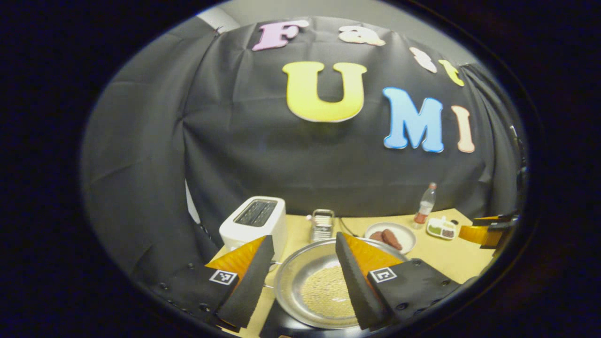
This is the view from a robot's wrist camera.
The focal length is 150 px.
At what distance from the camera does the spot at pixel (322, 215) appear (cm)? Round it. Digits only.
54

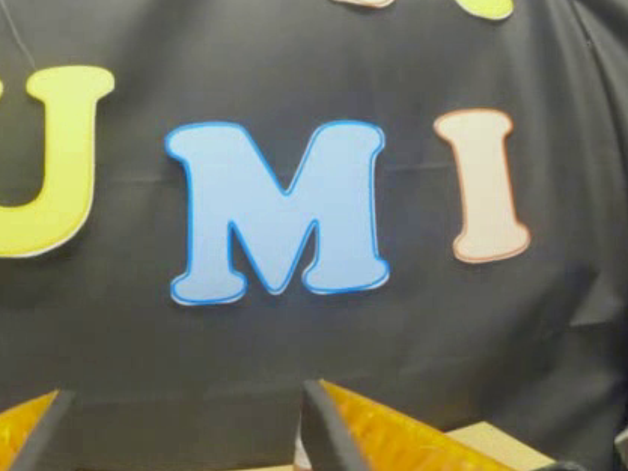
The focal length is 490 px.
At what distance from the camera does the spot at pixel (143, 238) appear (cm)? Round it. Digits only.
68

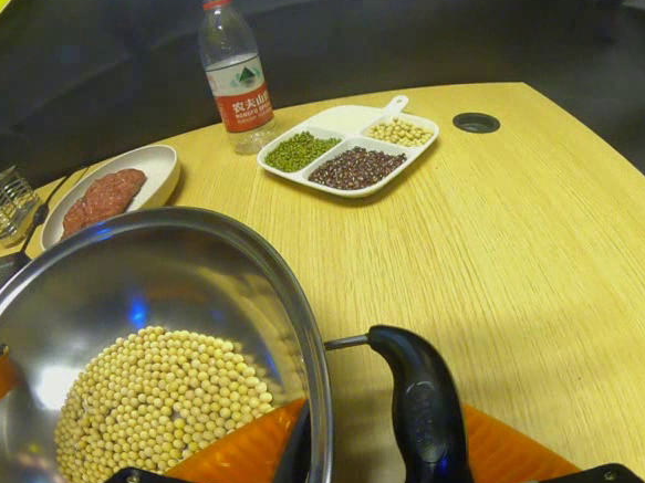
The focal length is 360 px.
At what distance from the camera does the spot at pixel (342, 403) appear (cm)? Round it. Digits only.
17

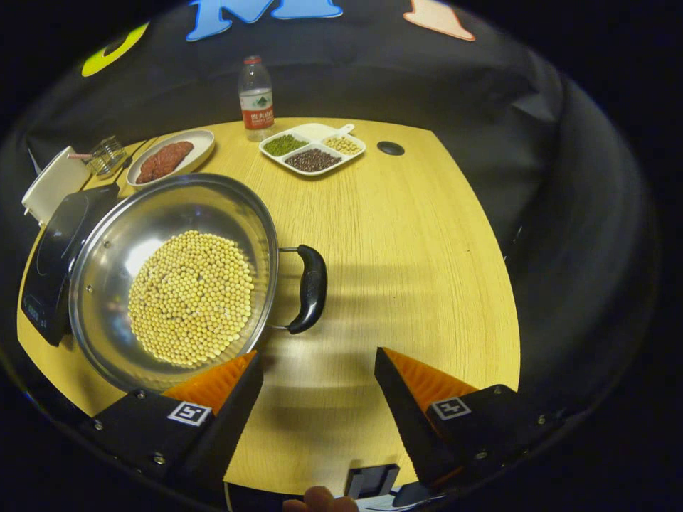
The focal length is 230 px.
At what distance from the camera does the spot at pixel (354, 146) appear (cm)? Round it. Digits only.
36

